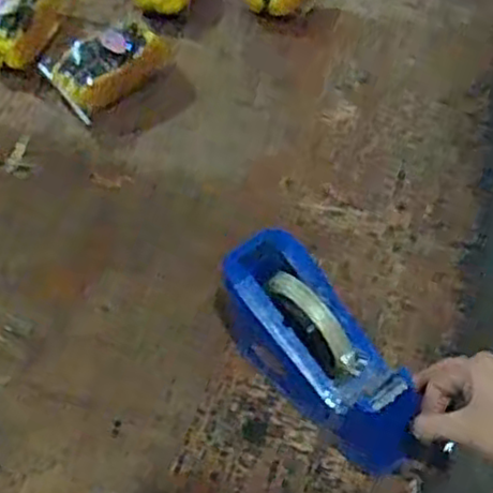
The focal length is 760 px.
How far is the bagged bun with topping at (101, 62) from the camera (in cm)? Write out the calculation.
Endpoints: (65, 97), (153, 30)
Actual size ≈ 12.1 cm
Size in pixels = √((153 - 65)² + (97 - 30)²) = 111 px
Distance from the camera = focal length · actual size / size in pixels = 760 · 12.1 / 111 = 82.8 cm
